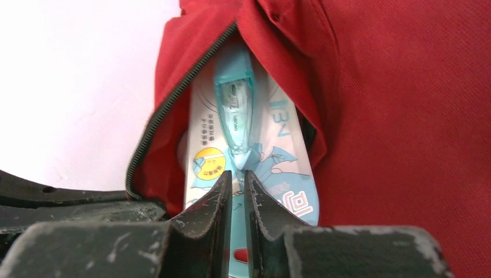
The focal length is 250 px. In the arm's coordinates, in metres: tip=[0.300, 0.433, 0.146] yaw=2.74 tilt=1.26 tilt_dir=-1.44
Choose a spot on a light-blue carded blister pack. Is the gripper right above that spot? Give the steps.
Light-blue carded blister pack: pixel (244, 132)
Where the gripper would land: (239, 175)
Error right in the image ≈ 0.002 m
Error up in the image ≈ 0.026 m
Image right, in the arm's axes = (cos(yaw), sin(yaw)) = (cos(2.74), sin(2.74)) = (-0.920, 0.391)
Image up, in the arm's axes = (-sin(yaw), cos(yaw)) = (-0.391, -0.920)
Move = error right × image right + error up × image up = 0.002 × (-0.920, 0.391) + 0.026 × (-0.391, -0.920) = (-0.012, -0.023) m
Goal = tip + move = (0.300, 0.433) + (-0.012, -0.023) = (0.288, 0.410) m
Length of the move = √((-0.012)² + (-0.023)²) = 0.026 m
Lined up (within 0.02 m)? 0.026 ≥ 0.02, so no
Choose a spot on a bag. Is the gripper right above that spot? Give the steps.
Bag: pixel (379, 65)
Where the gripper would land: (239, 175)
Error right in the image ≈ 0.065 m
Error up in the image ≈ 0.055 m
Image right, in the arm's axes = (cos(yaw), sin(yaw)) = (cos(2.74), sin(2.74)) = (-0.920, 0.391)
Image up, in the arm's axes = (-sin(yaw), cos(yaw)) = (-0.391, -0.920)
Move = error right × image right + error up × image up = 0.065 × (-0.920, 0.391) + 0.055 × (-0.391, -0.920) = (-0.081, -0.025) m
Goal = tip + move = (0.300, 0.433) + (-0.081, -0.025) = (0.219, 0.408) m
Length of the move = √((-0.081)² + (-0.025)²) = 0.085 m
Lined up (within 0.02 m)? 0.085 ≥ 0.02, so no
